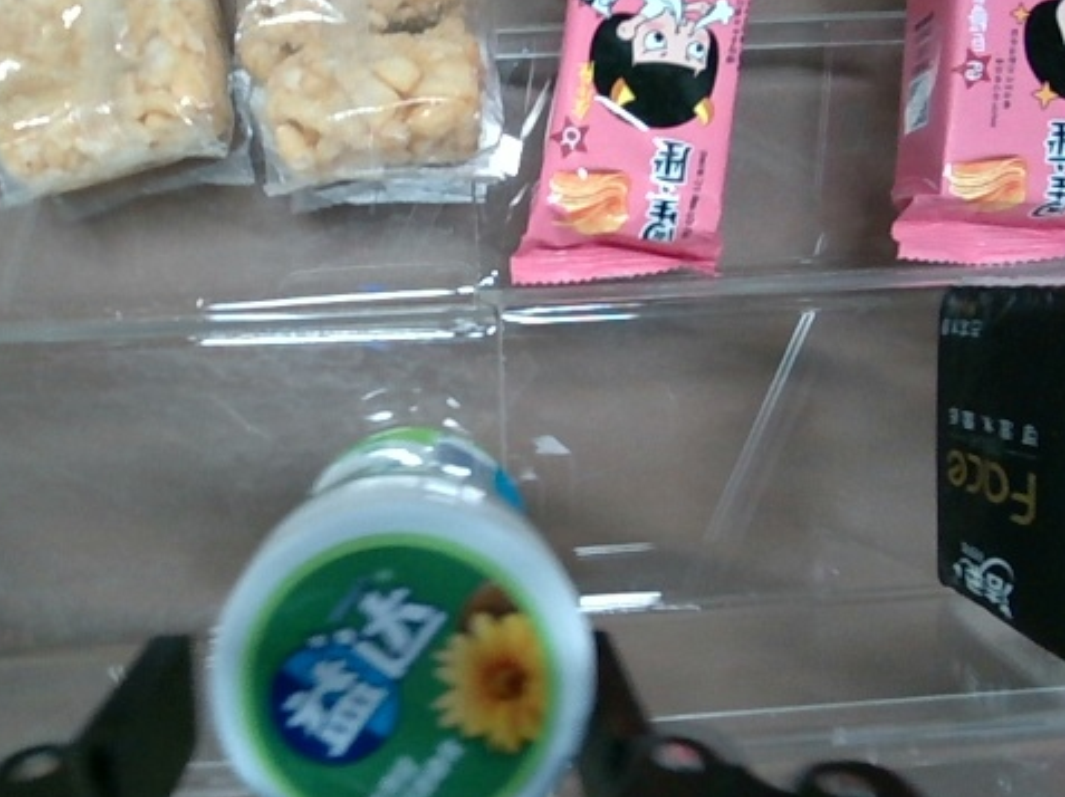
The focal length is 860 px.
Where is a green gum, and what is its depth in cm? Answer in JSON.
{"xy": [400, 690], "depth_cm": 12.0}
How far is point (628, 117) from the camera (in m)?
0.223
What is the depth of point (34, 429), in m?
0.282
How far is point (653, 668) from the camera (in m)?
0.294
